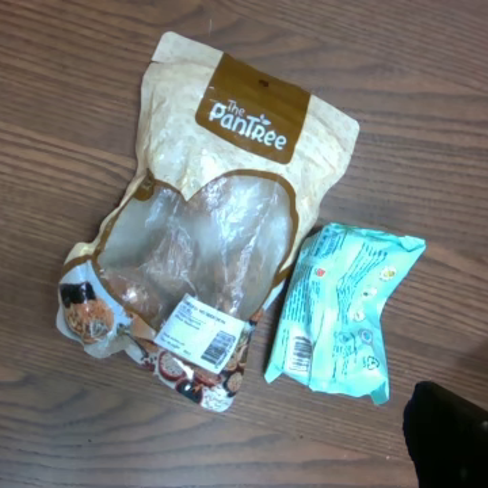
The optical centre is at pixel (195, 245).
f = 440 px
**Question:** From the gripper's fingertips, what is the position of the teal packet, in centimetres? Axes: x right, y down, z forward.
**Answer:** [10.7, -2.3, 19.0]

